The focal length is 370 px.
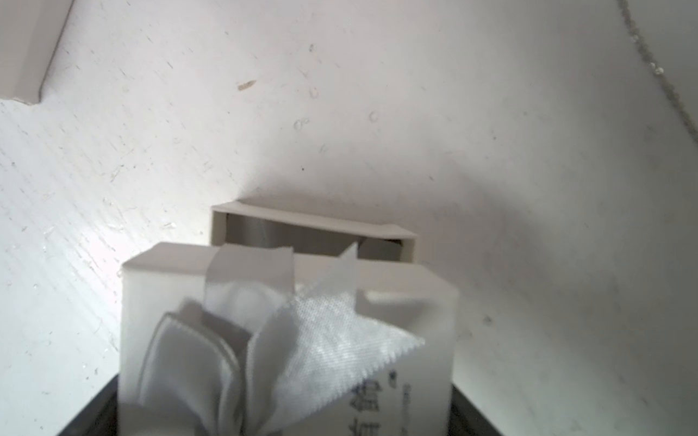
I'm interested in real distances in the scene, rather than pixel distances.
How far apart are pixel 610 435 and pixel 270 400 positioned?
158 mm

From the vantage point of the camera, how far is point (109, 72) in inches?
5.65

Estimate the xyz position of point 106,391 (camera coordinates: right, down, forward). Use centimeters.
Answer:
(-5.6, 3.8, 8.0)

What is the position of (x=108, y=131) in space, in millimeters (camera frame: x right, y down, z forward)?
(-108, -36, 145)

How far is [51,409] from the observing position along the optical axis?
0.497 ft

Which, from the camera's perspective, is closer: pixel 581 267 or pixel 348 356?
pixel 348 356

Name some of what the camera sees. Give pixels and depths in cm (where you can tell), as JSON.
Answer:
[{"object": "bowed lid", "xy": [411, 312], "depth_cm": 8.6}, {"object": "open box", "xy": [313, 228]}, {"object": "closed box", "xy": [14, 8], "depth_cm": 11.2}]

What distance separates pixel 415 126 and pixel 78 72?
15.3 cm

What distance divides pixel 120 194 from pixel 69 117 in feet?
0.134

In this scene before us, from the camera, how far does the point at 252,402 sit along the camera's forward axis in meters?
0.080

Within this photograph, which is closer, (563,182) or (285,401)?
(285,401)

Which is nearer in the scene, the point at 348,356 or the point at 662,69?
the point at 348,356

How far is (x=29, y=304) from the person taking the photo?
5.78 inches

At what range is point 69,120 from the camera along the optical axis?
143mm

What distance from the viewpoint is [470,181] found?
165 mm

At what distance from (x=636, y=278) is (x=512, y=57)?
0.097 meters

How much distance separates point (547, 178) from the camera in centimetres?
16.9

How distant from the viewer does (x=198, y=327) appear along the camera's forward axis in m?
0.078
